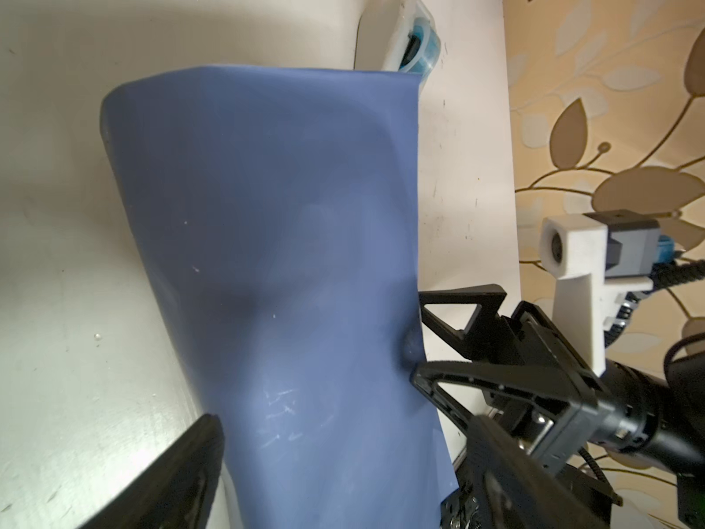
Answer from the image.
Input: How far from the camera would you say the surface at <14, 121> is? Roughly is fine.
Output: From the viewpoint of this photo, the surface at <14, 121> is 12 cm away.
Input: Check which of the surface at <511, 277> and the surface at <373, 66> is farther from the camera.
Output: When the surface at <511, 277> and the surface at <373, 66> are compared by camera distance, the farther is the surface at <511, 277>.
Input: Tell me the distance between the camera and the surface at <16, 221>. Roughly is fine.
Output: The distance from the camera to the surface at <16, 221> comes out to 12 cm.
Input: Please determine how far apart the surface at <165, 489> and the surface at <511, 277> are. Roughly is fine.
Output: Going straight from the surface at <165, 489> to the surface at <511, 277> covers 58 cm.
